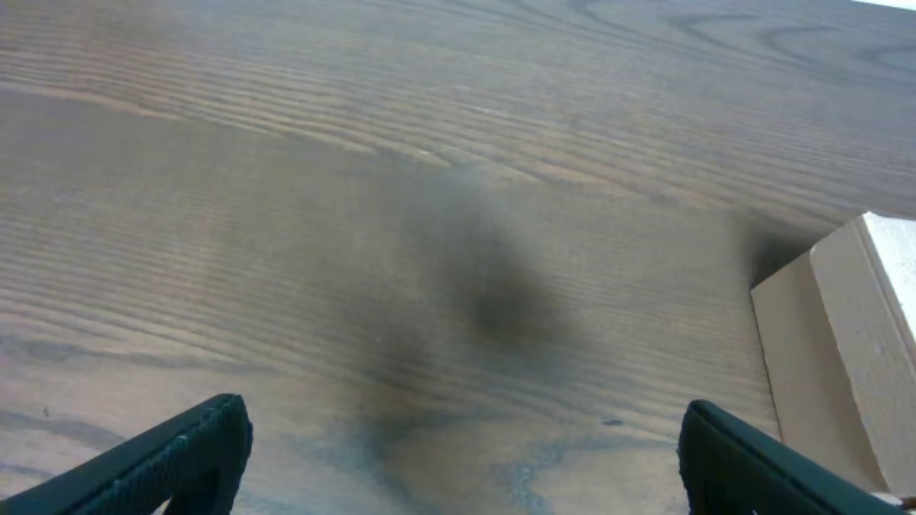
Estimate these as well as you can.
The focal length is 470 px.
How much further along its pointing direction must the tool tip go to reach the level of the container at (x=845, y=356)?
approximately 0.125 m
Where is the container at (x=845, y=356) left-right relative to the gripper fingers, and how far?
0.203 m to the right
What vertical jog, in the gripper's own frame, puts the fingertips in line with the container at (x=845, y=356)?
0.082 m down
